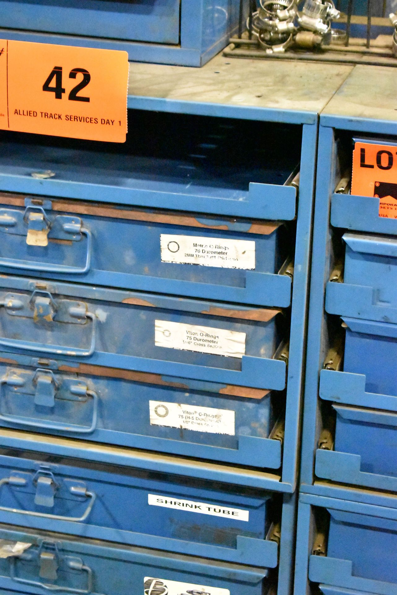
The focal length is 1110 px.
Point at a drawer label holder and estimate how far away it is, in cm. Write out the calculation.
Location: (198, 507)
Edges: (147, 498), (248, 516)
Apparent size = √((248 − 147)² + (516 − 498)²) = 103 px
True size ≈ 9.7 cm
Depth = focal length × true size / apparent size = 1110 × 9.7 / 103 = 104.5 cm
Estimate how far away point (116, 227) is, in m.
0.972
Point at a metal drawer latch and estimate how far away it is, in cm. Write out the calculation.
Location: (45, 488)
Edges: (44, 467), (46, 507)
Apparent size = √((46 − 44)² + (507 − 467)²) = 40 px
True size ≈ 3.9 cm
Depth = focal length × true size / apparent size = 1110 × 3.9 / 40 = 108.2 cm
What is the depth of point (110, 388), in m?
1.028
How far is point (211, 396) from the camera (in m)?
1.008
